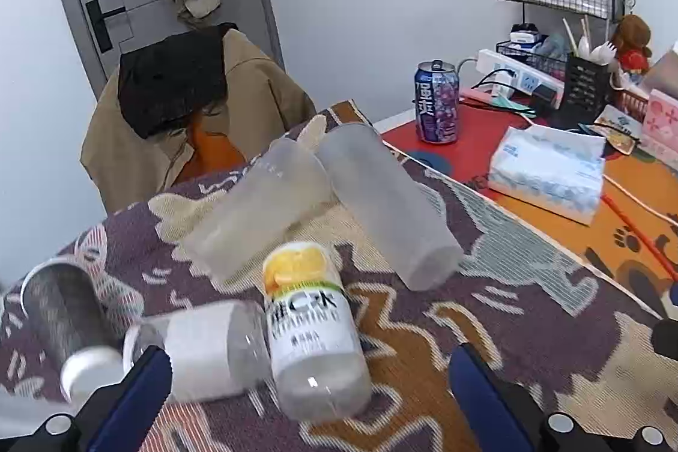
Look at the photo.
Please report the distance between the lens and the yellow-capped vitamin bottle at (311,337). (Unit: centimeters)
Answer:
22.5 cm.
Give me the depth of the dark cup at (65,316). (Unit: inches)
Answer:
10.4 in.
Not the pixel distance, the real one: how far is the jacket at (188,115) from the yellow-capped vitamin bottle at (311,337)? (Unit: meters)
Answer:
0.762 m.
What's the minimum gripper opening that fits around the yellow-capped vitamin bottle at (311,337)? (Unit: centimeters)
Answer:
5.8 cm.
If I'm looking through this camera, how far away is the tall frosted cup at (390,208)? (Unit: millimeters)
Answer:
315 mm.
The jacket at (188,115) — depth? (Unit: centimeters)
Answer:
82.1 cm.
